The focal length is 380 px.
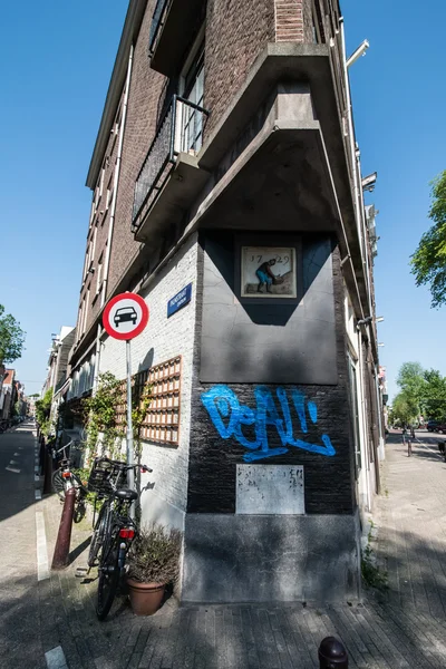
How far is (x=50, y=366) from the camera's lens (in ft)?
186

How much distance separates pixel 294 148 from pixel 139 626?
15.7ft

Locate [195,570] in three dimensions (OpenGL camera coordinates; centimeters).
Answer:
(-29, -249, -399)

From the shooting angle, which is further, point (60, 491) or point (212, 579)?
point (60, 491)

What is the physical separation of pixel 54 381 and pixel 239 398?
41.0 m

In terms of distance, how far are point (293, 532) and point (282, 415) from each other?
4.08 feet

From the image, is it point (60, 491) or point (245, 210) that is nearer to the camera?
point (245, 210)

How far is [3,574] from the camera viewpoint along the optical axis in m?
4.70

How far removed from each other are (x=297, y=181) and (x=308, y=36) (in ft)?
6.23

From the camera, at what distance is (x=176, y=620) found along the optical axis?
142 inches

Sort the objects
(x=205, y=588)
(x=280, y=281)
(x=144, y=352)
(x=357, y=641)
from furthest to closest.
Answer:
1. (x=144, y=352)
2. (x=280, y=281)
3. (x=205, y=588)
4. (x=357, y=641)

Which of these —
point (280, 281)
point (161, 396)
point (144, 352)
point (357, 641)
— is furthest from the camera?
point (144, 352)

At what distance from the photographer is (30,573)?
15.6 ft

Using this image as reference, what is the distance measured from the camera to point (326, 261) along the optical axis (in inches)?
193

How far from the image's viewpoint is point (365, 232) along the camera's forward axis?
49.8 feet

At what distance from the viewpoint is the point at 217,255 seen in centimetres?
498

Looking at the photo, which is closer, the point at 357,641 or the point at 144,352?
the point at 357,641

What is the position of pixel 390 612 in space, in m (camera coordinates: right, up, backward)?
(1.73, -2.87, -3.91)

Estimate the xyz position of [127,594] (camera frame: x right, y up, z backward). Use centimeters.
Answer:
(-102, -278, -405)

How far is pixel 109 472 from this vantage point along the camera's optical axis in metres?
5.63

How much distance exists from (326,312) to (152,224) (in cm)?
350

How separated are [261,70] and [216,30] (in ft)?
8.90

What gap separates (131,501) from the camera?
421 centimetres
